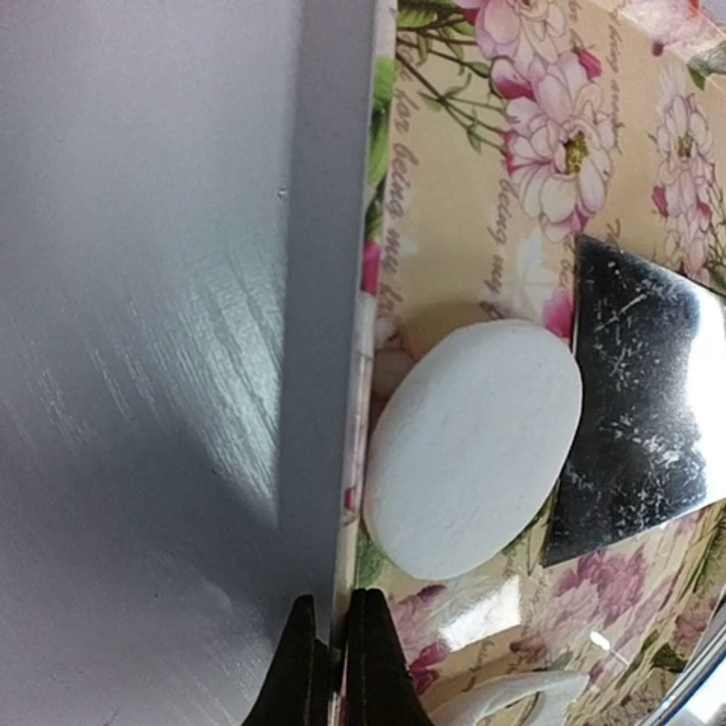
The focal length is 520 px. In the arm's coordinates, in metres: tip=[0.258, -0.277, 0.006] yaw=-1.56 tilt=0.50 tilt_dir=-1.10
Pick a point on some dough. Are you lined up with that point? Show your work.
Dough: pixel (472, 437)
Spot straight below the gripper: (326, 599)
Error right in the picture ≈ 0.023 m
Error up in the picture ≈ 0.036 m
Picture right, in the arm's axes = (cos(yaw), sin(yaw)) = (cos(-1.56), sin(-1.56)) = (0.011, -1.000)
Picture up, in the arm's axes = (-sin(yaw), cos(yaw)) = (1.000, 0.011)
Move = error right × picture right + error up × picture up = 0.023 × (0.011, -1.000) + 0.036 × (1.000, 0.011) = (0.036, -0.023) m
Goal = tip + move = (0.258, -0.277) + (0.036, -0.023) = (0.294, -0.300) m
Length of the move = √(0.036² + (-0.023)²) = 0.043 m
Lined up (within 0.02 m)? 0.043 ≥ 0.02, so no
